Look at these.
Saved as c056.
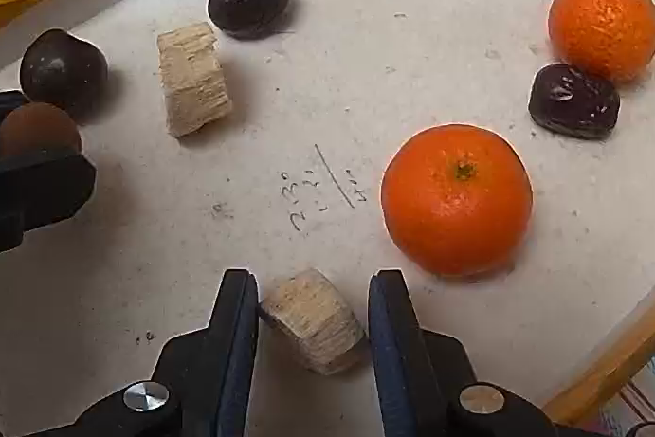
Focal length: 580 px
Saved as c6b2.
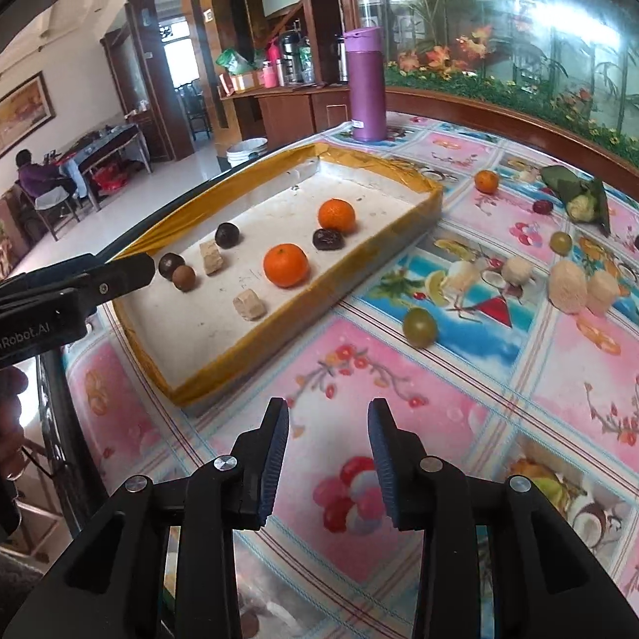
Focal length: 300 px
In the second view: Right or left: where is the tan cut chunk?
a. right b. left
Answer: a. right
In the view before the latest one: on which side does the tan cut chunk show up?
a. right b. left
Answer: b. left
